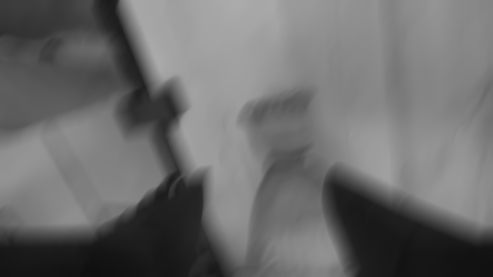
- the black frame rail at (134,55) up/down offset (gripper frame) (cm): 5.0 up
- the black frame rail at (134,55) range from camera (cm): 17.4
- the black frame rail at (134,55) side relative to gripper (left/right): left
